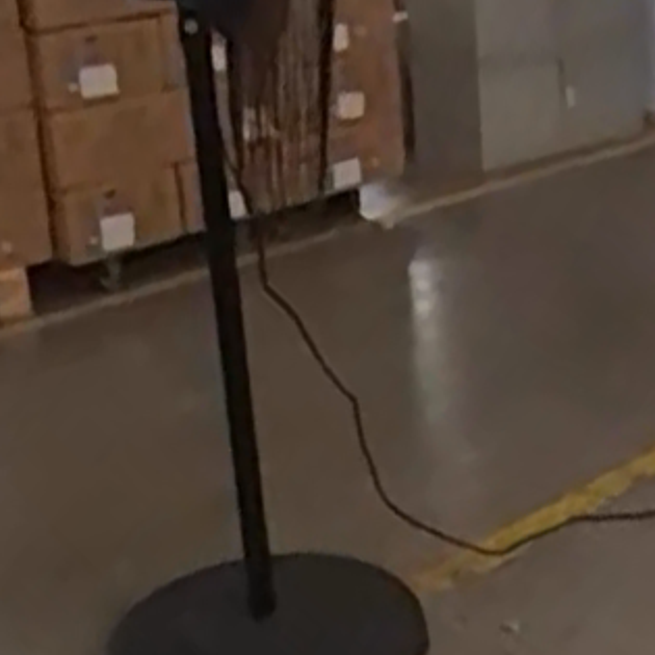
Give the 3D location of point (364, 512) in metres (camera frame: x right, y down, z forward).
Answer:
(0.055, 0.270, 2.072)

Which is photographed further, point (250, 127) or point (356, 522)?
point (356, 522)

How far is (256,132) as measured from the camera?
1.740 m

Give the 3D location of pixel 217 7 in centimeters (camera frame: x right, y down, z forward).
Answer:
(-13.6, -39.3, 169.3)

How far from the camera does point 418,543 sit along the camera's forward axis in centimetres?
206.7

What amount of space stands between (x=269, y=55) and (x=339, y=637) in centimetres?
79.0

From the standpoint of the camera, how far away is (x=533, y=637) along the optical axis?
2027 millimetres

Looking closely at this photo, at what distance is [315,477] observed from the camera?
2.077 m

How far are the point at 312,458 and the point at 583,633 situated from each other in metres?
0.456

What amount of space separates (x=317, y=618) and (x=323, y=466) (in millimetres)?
243

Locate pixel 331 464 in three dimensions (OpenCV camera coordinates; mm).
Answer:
(6, 200, 2065)

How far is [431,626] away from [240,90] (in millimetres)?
809

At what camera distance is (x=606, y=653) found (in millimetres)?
1971

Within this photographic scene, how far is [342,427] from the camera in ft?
6.632

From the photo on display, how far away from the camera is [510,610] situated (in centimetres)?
201.3

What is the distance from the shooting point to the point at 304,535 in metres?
2.056

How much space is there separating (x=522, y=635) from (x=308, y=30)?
916 millimetres

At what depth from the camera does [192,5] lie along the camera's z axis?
1.707 metres

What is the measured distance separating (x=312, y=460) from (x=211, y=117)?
1.897 feet
